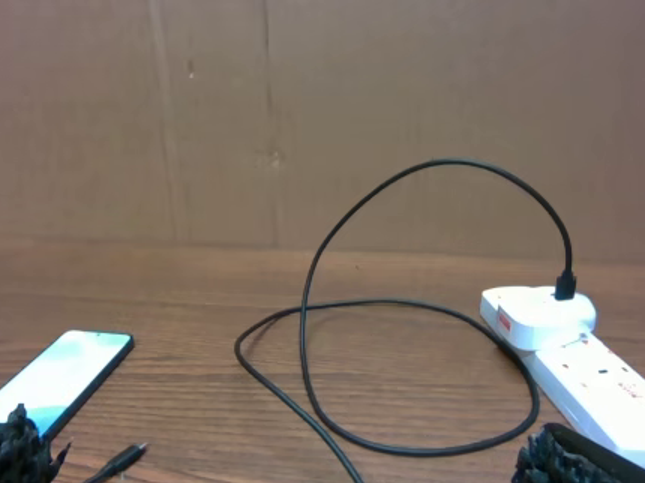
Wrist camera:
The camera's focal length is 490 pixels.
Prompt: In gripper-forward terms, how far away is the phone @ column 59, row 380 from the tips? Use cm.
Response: Approx. 25.5 cm.

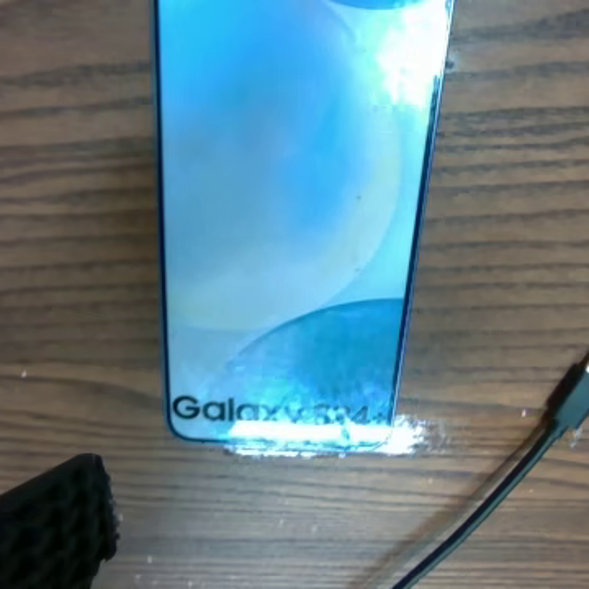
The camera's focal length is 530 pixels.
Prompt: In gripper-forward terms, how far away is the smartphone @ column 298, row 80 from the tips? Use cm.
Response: Approx. 7.8 cm.

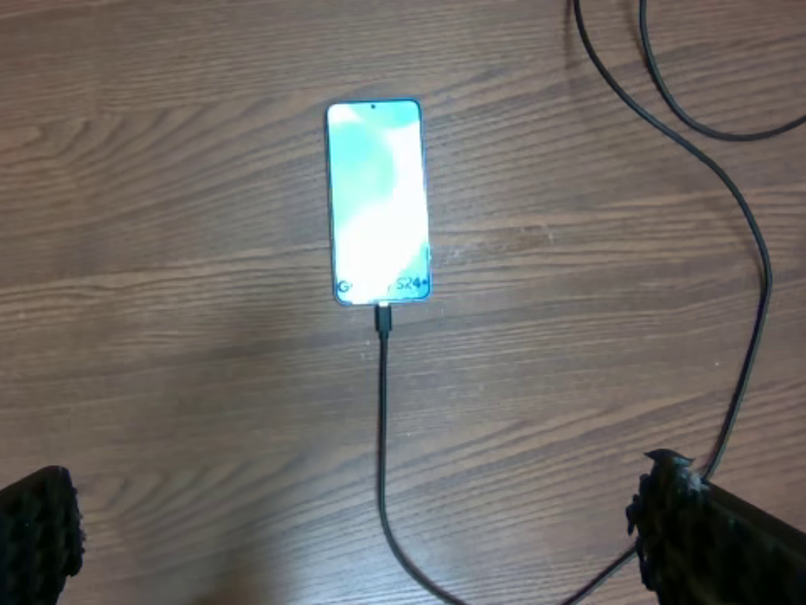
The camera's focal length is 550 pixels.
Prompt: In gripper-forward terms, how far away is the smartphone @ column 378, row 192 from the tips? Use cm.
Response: Approx. 35.0 cm.

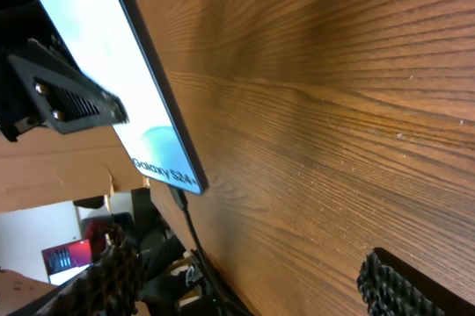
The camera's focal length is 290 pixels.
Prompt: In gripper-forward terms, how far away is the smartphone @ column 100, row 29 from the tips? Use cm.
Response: Approx. 8.4 cm.

